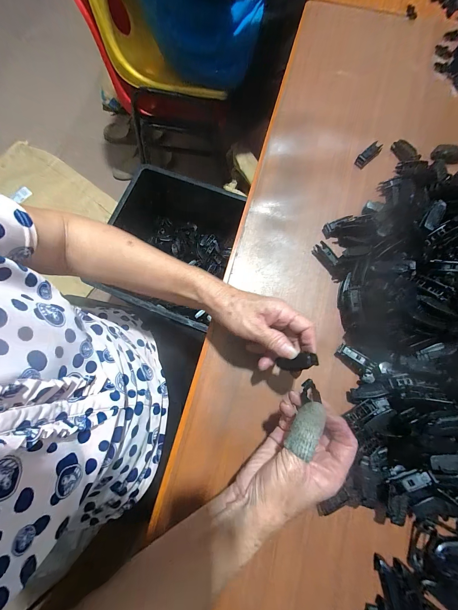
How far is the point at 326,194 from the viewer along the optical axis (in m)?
0.407

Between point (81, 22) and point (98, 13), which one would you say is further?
point (81, 22)

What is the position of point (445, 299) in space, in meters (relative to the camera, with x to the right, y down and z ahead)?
(0.264, -0.007, 0.297)

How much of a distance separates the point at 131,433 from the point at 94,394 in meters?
0.094

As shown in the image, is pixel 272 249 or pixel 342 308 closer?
pixel 342 308

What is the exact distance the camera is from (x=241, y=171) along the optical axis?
918 mm

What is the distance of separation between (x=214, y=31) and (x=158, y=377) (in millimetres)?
779

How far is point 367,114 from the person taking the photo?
17.15 inches

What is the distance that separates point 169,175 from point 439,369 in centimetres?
80.8

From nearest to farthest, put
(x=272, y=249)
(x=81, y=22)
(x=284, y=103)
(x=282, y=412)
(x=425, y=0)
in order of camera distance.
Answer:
(x=282, y=412) < (x=272, y=249) < (x=284, y=103) < (x=425, y=0) < (x=81, y=22)

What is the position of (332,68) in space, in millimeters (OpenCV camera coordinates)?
(200, -460, 474)

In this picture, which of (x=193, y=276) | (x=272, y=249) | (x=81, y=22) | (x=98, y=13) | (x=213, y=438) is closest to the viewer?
(x=193, y=276)

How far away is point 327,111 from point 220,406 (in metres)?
0.539

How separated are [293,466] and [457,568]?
262mm

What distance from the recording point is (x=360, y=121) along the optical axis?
0.434 metres

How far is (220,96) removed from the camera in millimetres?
731

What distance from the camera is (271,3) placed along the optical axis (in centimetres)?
61.7

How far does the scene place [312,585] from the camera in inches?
11.55

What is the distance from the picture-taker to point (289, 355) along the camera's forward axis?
0.261 m

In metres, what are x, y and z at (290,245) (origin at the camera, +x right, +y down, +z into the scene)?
(0.097, -0.095, 0.385)

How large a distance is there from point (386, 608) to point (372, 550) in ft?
0.165

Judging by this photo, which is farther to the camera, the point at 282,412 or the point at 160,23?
the point at 160,23

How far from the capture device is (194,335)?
1.944ft
